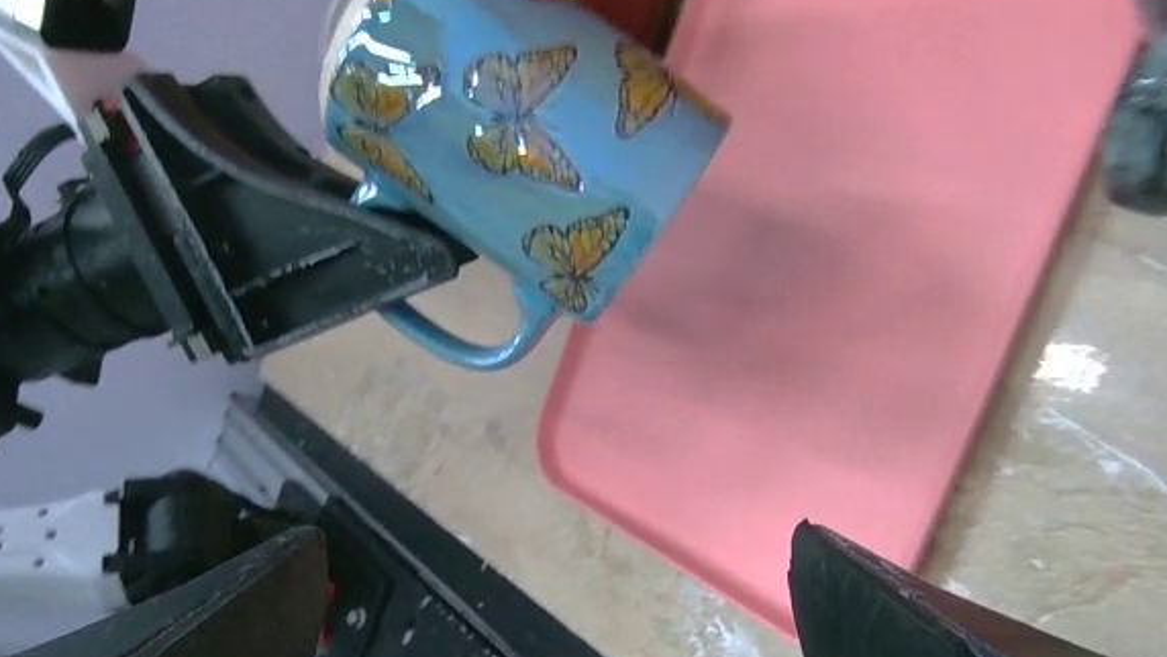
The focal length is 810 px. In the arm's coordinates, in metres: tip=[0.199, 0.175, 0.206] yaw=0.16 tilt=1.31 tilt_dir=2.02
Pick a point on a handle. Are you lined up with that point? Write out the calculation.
Handle: pixel (1151, 172)
Going straight down, the gripper lands at: (973, 604)
Offset right in the image ≈ 0.084 m
Offset up in the image ≈ 0.095 m
Image right, in the arm's axes = (cos(yaw), sin(yaw)) = (cos(0.16), sin(0.16)) = (0.987, 0.159)
Image up, in the arm's axes = (-sin(yaw), cos(yaw)) = (-0.159, 0.987)
Move = offset right · image right + offset up · image up = 0.084 · (0.987, 0.159) + 0.095 · (-0.159, 0.987) = (0.068, 0.107) m
Goal = tip + move = (0.199, 0.175) + (0.068, 0.107) = (0.267, 0.282) m
Distance to move = √(0.068² + 0.107²) = 0.127 m
Lined up (within 0.02 m)? 0.127 ≥ 0.02, so no
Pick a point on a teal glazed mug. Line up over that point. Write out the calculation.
Teal glazed mug: pixel (494, 111)
Going straight down, the gripper lands at: (973, 604)
Offset right in the image ≈ -0.048 m
Offset up in the image ≈ 0.135 m
Image right, in the arm's axes = (cos(yaw), sin(yaw)) = (cos(0.16), sin(0.16)) = (0.987, 0.159)
Image up, in the arm's axes = (-sin(yaw), cos(yaw)) = (-0.159, 0.987)
Move = offset right · image right + offset up · image up = -0.048 · (0.987, 0.159) + 0.135 · (-0.159, 0.987) = (-0.069, 0.126) m
Goal = tip + move = (0.199, 0.175) + (-0.069, 0.126) = (0.130, 0.301) m
Distance to move = √((-0.069)² + 0.126²) = 0.144 m
Already lined up (within 0.02 m)? 0.144 ≥ 0.02, so no
